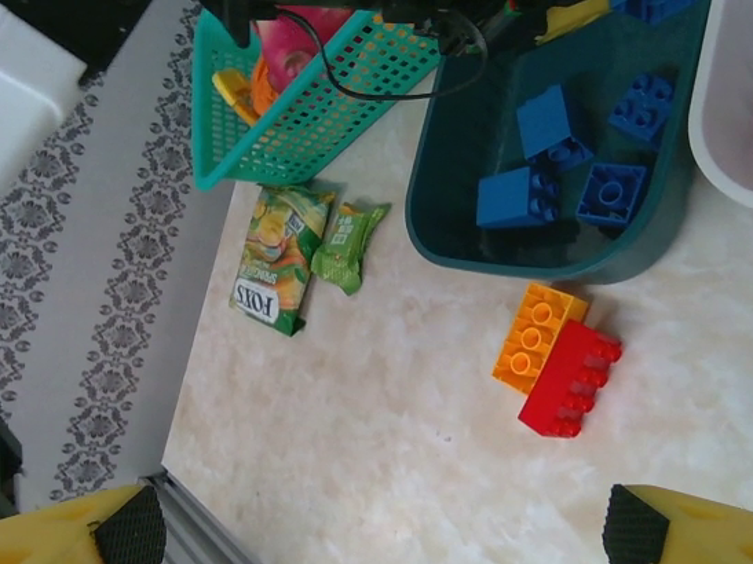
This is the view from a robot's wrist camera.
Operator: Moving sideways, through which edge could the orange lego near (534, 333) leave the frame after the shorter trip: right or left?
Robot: right
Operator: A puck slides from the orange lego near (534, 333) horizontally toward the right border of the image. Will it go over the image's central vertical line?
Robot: no
